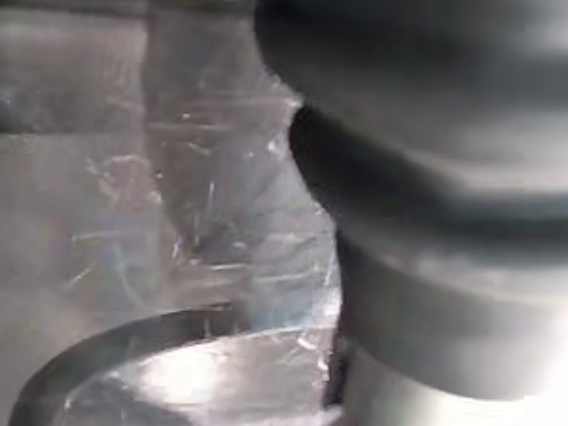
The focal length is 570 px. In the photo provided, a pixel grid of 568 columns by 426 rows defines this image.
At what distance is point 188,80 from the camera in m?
0.091

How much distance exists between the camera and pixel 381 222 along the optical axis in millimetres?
82

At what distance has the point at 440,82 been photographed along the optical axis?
0.215 ft

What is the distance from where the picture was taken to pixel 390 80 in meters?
0.066

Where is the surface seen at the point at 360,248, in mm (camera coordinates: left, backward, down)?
(-11, -86, 5)

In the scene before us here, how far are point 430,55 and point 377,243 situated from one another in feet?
0.088

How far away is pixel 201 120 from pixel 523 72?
0.158 feet

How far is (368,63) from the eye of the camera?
67 mm

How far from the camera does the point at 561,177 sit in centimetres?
7.5

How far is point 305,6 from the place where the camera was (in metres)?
0.069

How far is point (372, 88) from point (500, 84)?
13 millimetres

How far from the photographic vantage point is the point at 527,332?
7.3 centimetres

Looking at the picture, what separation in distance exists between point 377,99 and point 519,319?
0.030 meters

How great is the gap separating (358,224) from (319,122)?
1.6 centimetres

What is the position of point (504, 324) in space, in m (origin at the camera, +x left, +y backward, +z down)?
(-0.026, -0.073, 0.013)

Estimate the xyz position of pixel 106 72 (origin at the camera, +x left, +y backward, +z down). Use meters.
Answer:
(0.029, -0.093, -0.023)

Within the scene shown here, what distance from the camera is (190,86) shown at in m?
0.092

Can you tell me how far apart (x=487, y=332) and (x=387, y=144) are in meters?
0.026
